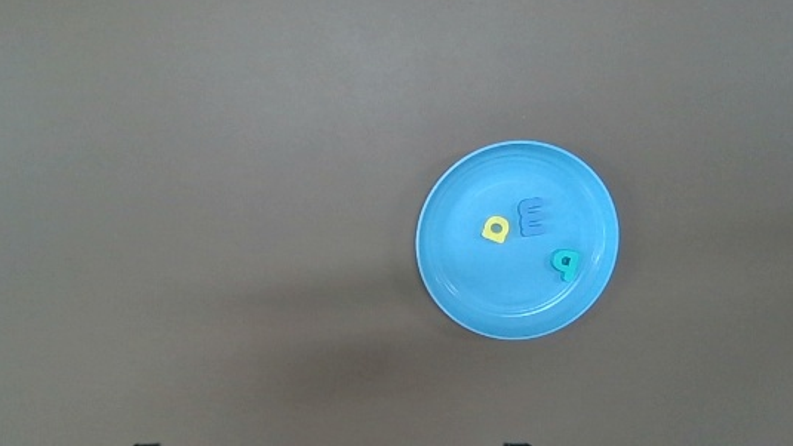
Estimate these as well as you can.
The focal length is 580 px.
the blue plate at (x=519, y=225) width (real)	194 millimetres.
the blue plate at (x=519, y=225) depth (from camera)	572 millimetres.
